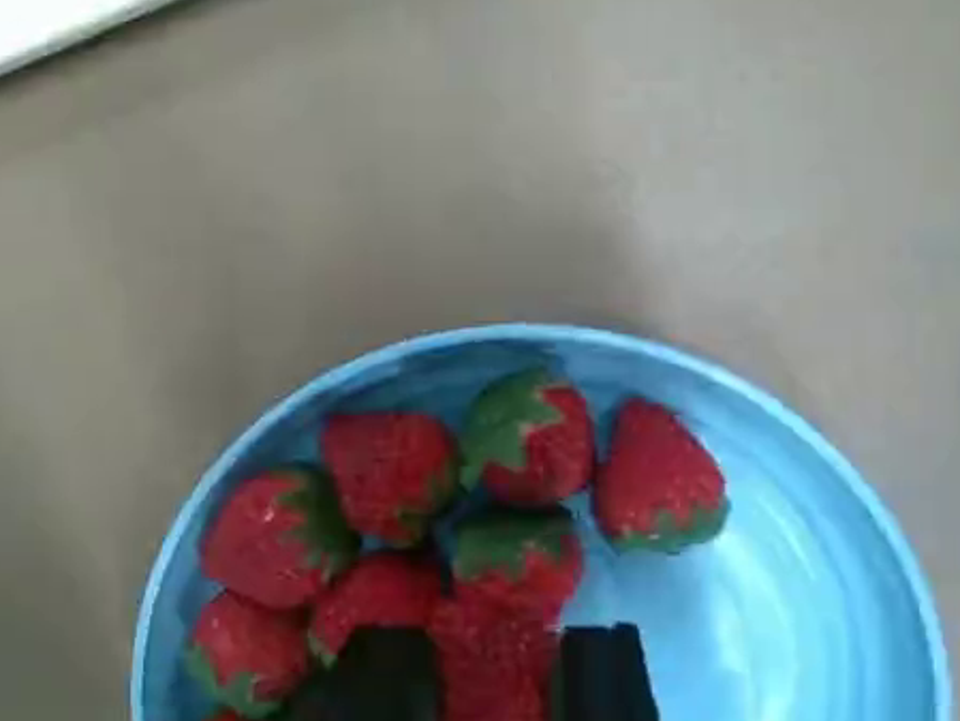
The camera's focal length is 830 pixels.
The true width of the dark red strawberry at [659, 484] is 2.9 centimetres.
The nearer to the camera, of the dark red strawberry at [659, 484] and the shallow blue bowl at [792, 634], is the dark red strawberry.
